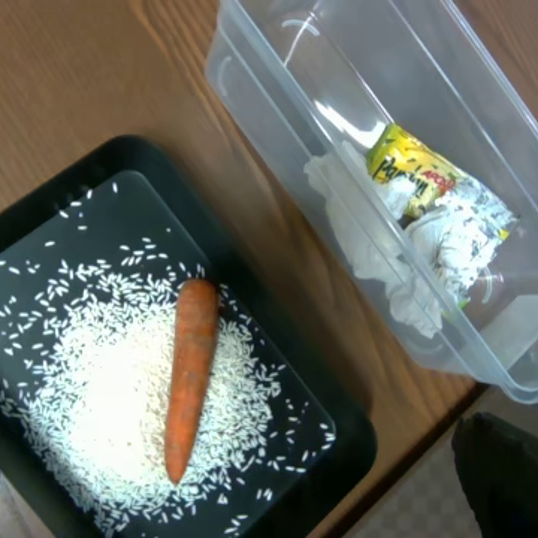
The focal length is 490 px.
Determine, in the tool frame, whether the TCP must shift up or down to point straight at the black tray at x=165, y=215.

down

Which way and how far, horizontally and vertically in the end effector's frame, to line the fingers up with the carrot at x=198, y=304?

1.5 cm left and 8.5 cm down

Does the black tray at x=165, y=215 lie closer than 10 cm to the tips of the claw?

nope

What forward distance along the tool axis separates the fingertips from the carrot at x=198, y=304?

20.0 cm

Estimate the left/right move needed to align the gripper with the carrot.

1.5 cm left

